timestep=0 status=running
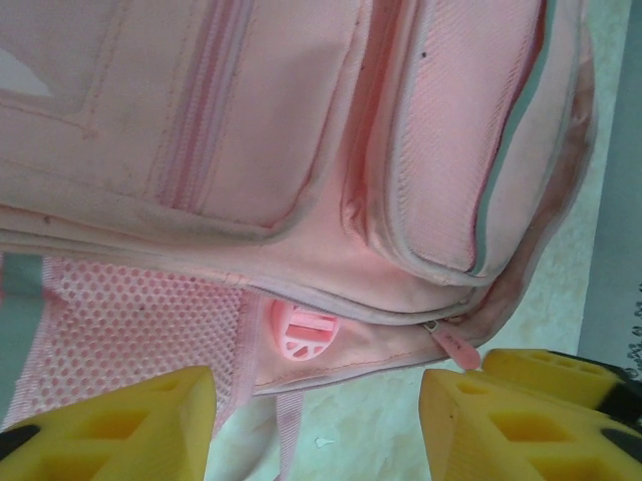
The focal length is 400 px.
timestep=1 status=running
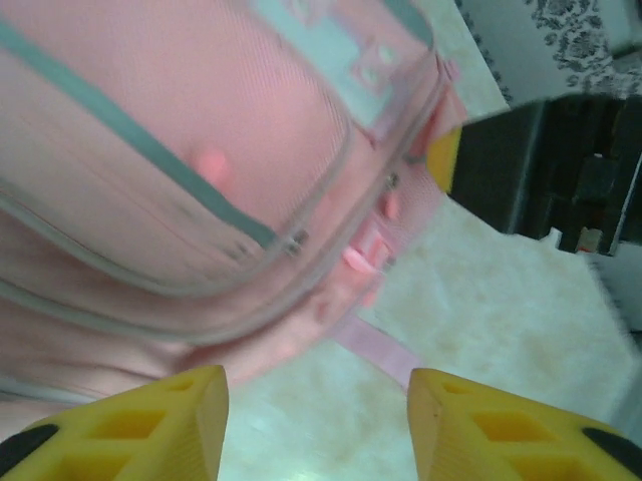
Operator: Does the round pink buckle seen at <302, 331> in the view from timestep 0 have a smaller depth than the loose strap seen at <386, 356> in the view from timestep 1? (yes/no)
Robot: yes
